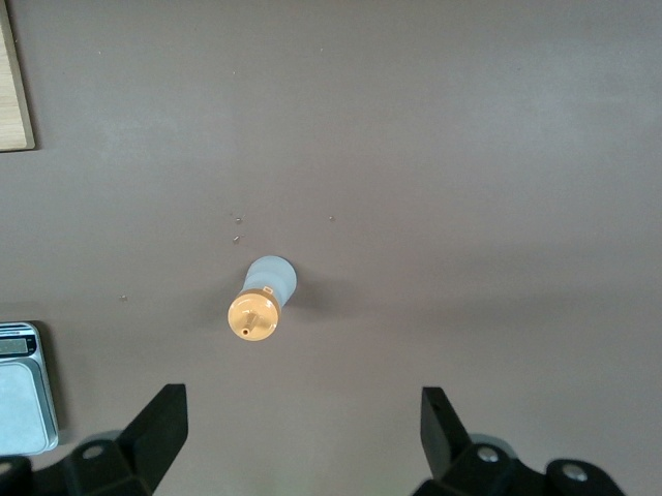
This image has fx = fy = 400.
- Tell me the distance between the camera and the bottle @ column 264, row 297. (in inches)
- 15.5 inches
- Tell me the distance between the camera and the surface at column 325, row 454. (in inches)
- 24.8 inches
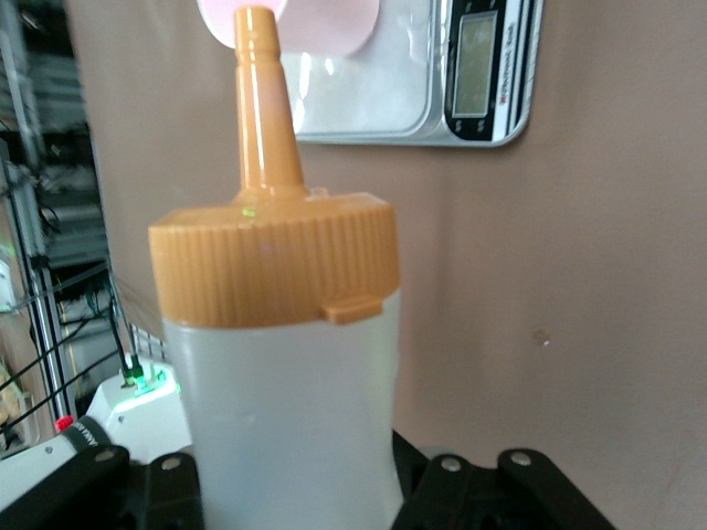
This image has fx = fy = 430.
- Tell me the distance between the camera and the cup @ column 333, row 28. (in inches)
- 9.5 inches
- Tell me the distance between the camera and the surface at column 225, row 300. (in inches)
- 3.2 inches
